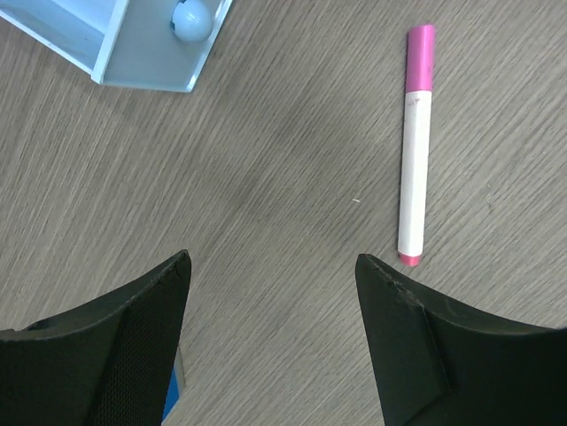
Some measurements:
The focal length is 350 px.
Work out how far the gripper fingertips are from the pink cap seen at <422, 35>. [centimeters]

12.6

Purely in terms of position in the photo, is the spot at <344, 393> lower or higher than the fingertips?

lower

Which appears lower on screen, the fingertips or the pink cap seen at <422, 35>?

the fingertips

